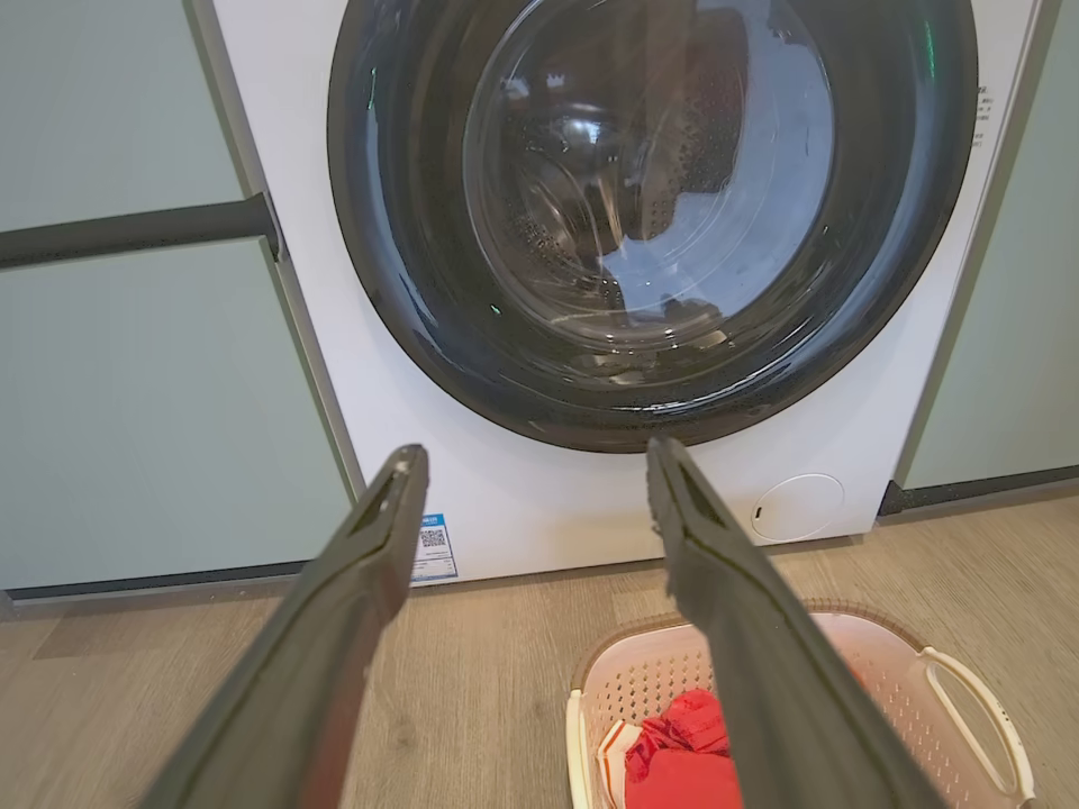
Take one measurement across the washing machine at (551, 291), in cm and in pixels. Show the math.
Real size ≈ 61.4 cm
Opposite edges: (287, 291), (954, 291)
Apparent size = 954 - 287 = 667 px
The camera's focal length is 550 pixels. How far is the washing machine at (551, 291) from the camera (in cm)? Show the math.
Depth = focal length × real size / apparent size = 550 × 61.4 / 667 = 50.6 cm
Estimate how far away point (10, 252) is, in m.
0.436
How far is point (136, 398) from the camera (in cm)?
51.9
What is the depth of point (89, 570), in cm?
64.2
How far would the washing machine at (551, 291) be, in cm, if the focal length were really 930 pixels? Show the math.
Depth = focal length × real size / apparent size = 930 × 61.4 / 667 = 85.6 cm
